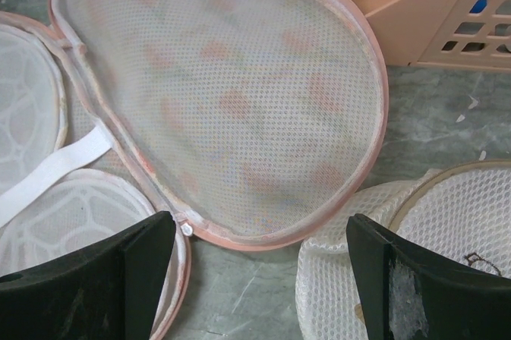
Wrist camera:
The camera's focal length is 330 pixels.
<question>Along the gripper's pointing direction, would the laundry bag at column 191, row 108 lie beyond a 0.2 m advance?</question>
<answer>no</answer>
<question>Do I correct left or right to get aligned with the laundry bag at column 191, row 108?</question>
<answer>left</answer>
